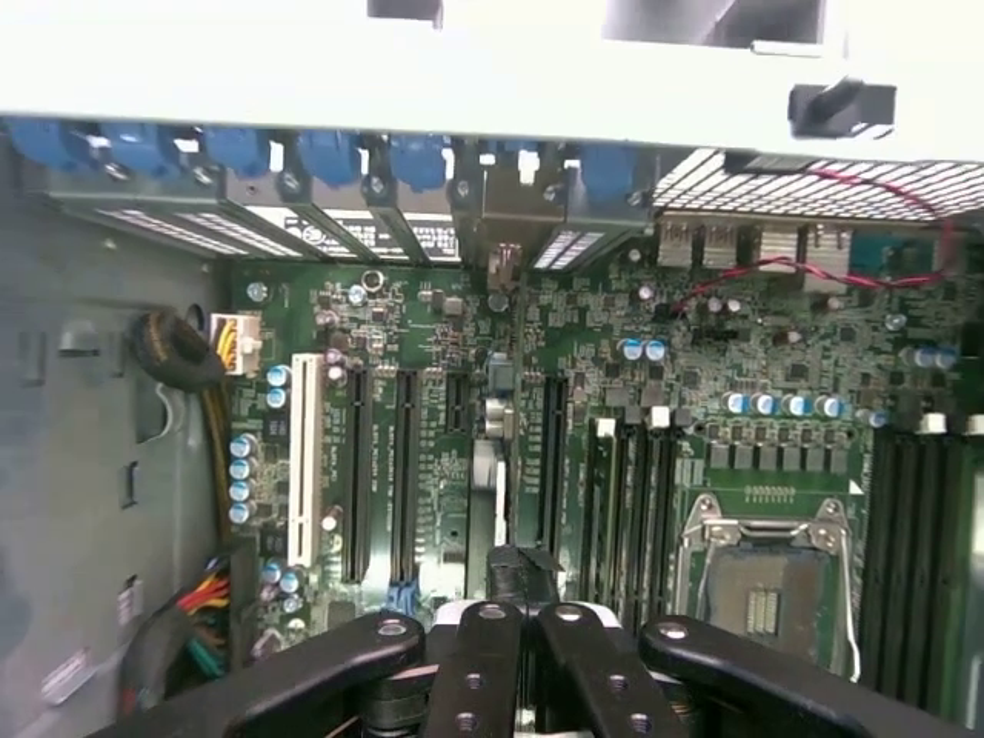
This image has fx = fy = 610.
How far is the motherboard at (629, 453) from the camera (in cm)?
26.0
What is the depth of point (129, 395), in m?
0.194
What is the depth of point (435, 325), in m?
0.254
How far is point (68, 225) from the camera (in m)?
0.161
